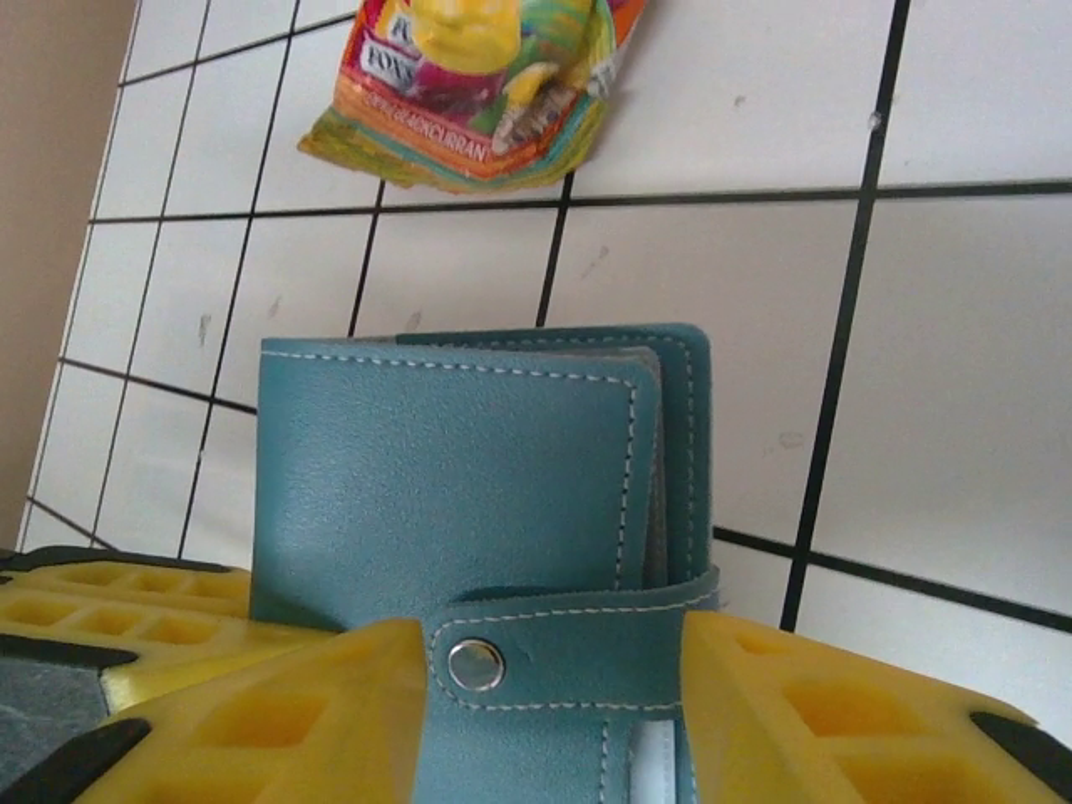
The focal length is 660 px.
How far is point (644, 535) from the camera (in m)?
0.106
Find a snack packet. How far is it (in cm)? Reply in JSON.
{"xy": [466, 96], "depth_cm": 22.4}
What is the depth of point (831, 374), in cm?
17.9
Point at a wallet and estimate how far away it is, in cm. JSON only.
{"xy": [493, 486], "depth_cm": 10.9}
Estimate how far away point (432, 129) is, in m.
0.228
